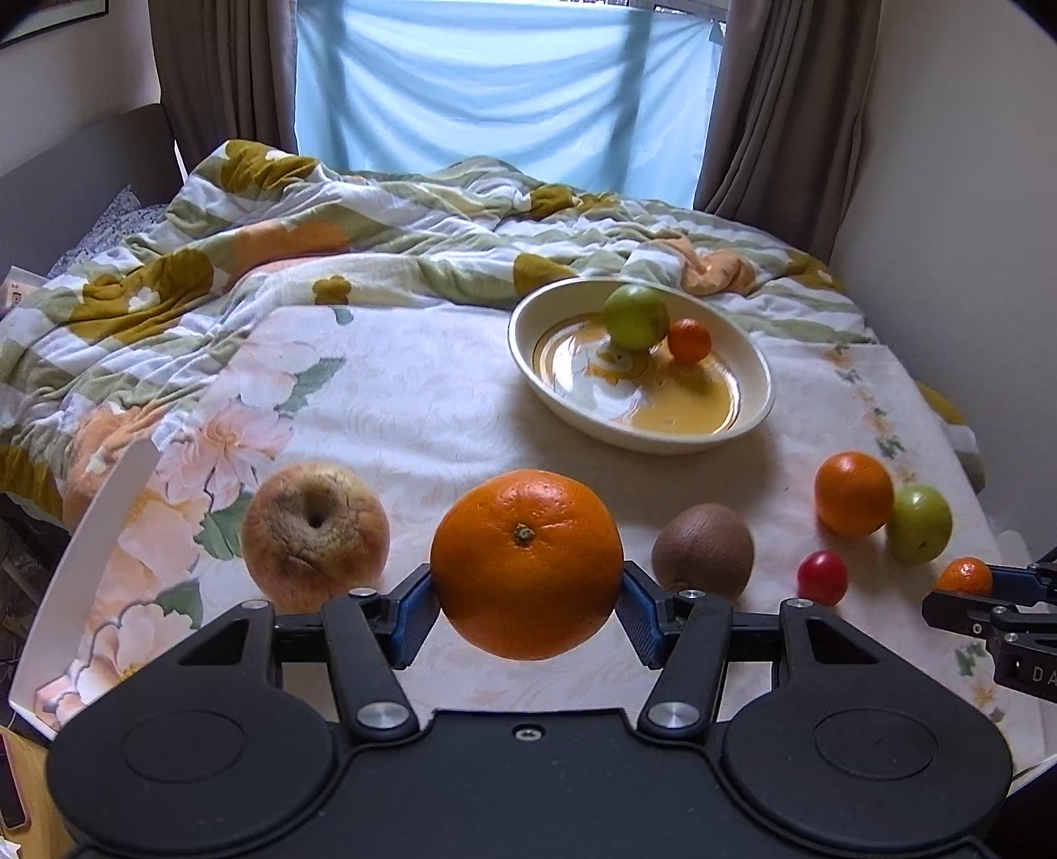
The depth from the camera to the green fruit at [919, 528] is 24.4 cm.
